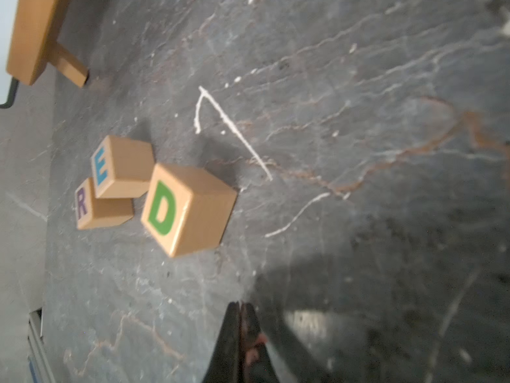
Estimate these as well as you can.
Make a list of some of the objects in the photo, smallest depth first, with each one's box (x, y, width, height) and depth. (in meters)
wooden letter block: [141, 163, 96, 94], 0.087 m
wooden letter block: [91, 135, 64, 64], 0.134 m
wooden letter block: [75, 177, 59, 53], 0.149 m

